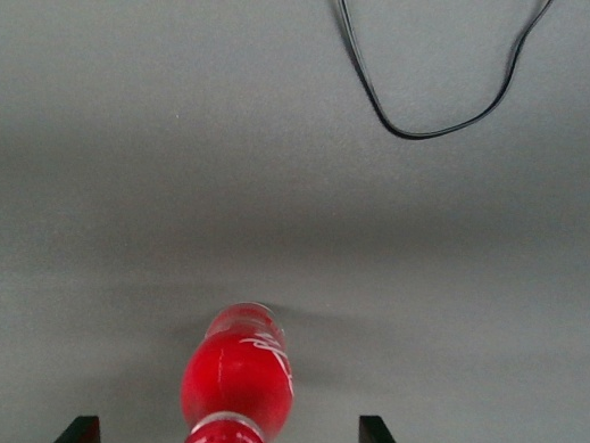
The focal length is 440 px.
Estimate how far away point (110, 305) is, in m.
0.298
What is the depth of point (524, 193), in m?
0.289
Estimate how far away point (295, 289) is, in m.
0.296
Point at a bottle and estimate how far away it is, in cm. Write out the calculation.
Position in the image: (238, 376)
Edge pixels: (183, 411), (286, 417)
Size in the image = √((286 - 183)² + (417 - 411)²) = 103 px
Physical size ≈ 4.1 cm
Distance = focal length × physical size / size in the image = 440 × 4.1 / 103 = 17.5 cm
